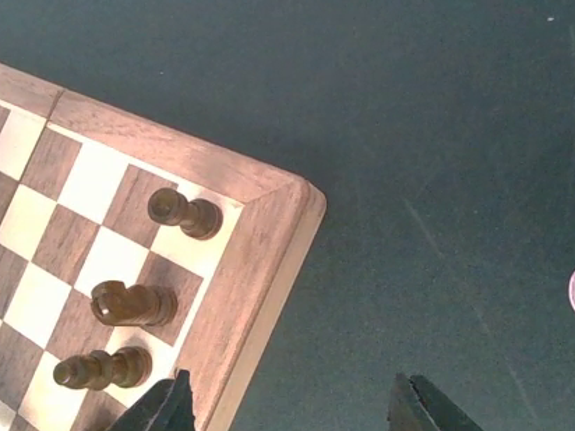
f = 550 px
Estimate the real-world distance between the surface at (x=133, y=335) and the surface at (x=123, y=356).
~15 mm.
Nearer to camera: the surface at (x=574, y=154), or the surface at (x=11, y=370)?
The surface at (x=574, y=154).
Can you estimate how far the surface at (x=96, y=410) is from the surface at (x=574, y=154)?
~213 mm.
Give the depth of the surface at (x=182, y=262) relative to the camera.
~224 mm.
